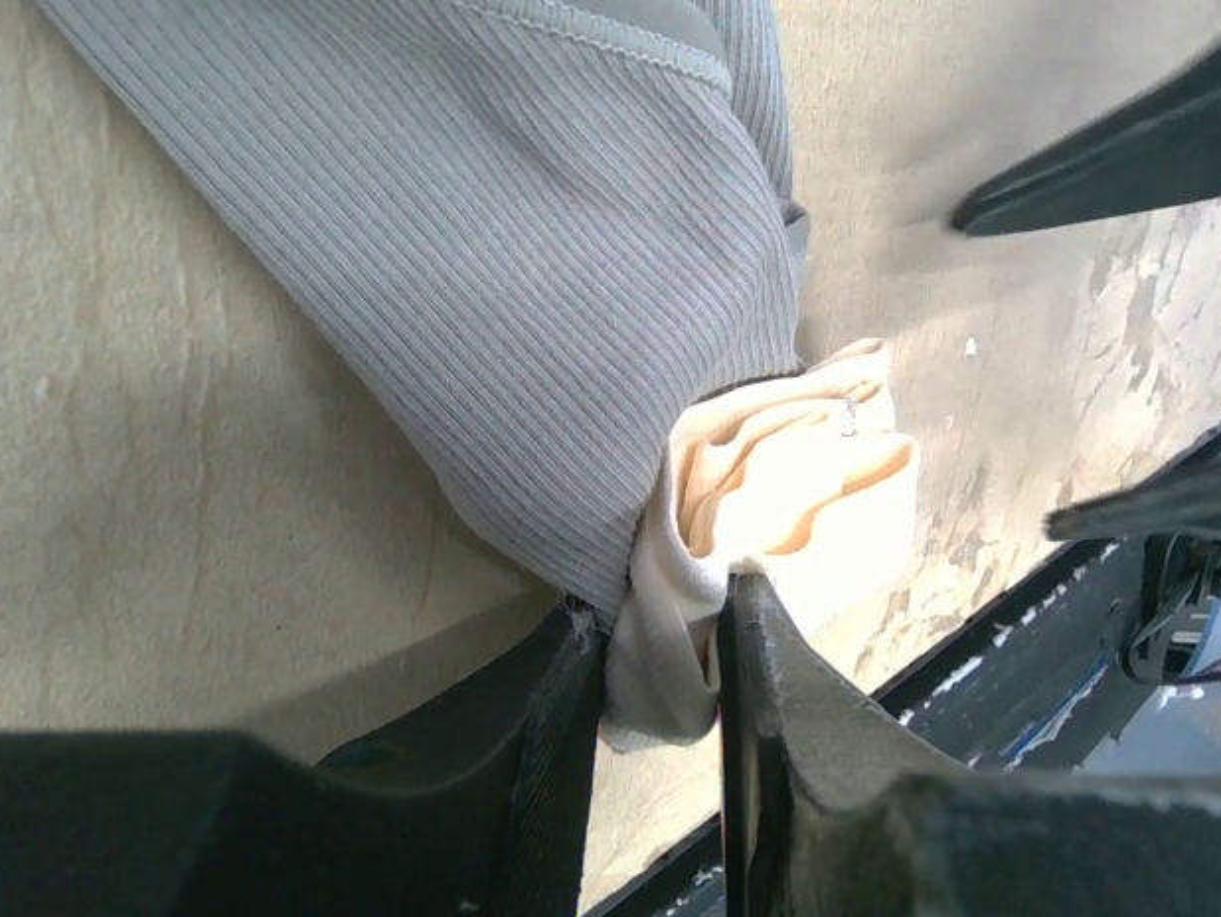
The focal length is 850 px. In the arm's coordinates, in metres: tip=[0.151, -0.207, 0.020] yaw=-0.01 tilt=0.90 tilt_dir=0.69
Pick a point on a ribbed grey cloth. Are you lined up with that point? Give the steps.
Ribbed grey cloth: pixel (477, 141)
Going straight down, the gripper lands at: (619, 562)
Error right in the picture ≈ -0.034 m
Error up in the picture ≈ 0.074 m
Picture right, in the arm's axes = (cos(yaw), sin(yaw)) = (cos(-0.01), sin(-0.01)) = (1.000, -0.010)
Picture up, in the arm's axes = (-sin(yaw), cos(yaw)) = (0.010, 1.000)
Move = error right × picture right + error up × picture up = -0.034 × (1.000, -0.010) + 0.074 × (0.010, 1.000) = (-0.033, 0.074) m
Target = tip + move = (0.151, -0.207) + (-0.033, 0.074) = (0.118, -0.133) m
Length of the move = √((-0.033)² + 0.074²) = 0.081 m
Lined up (within 0.02 m)? 0.081 ≥ 0.02, so no
